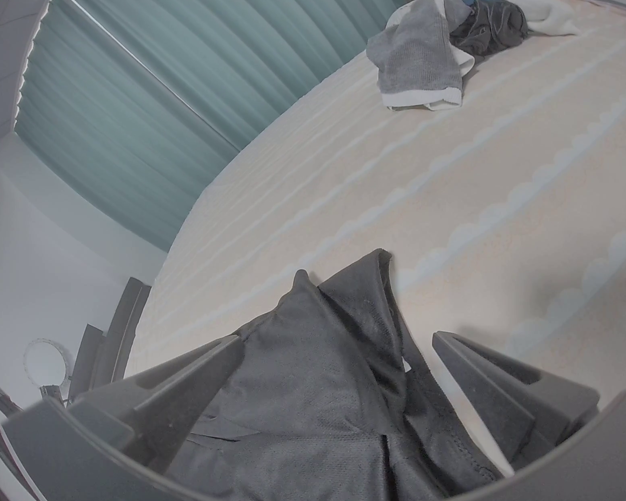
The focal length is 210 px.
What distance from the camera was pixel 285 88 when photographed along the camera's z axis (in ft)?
3.835

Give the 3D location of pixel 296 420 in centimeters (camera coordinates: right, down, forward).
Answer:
(-1.4, 11.9, 12.4)

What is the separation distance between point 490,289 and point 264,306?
217 mm

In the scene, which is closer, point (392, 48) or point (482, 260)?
point (482, 260)

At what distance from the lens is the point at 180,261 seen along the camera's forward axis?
69.2 cm

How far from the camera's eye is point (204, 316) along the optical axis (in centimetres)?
33.9

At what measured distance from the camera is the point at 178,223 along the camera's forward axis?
1970 mm

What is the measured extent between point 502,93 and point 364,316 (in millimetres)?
290

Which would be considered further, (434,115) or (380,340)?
(434,115)

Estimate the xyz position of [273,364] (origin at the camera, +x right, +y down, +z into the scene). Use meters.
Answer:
(-0.034, 0.095, 0.162)

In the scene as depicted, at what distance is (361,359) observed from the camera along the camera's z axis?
0.397ft

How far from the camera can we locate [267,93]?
1.187m

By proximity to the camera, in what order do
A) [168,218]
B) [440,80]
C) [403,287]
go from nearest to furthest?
[403,287] → [440,80] → [168,218]

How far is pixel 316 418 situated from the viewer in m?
0.117

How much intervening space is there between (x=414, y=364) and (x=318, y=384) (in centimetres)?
6.5

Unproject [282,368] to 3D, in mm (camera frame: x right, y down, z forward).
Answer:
(-25, 93, 155)

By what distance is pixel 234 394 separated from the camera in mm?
176

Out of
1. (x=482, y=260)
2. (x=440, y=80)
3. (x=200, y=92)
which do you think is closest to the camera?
(x=482, y=260)

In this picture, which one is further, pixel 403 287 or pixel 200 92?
pixel 200 92

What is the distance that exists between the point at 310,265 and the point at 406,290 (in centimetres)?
10.6

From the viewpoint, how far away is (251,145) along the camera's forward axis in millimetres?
1039

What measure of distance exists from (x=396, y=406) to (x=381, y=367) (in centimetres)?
2.5

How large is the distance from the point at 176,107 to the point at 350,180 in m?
1.686
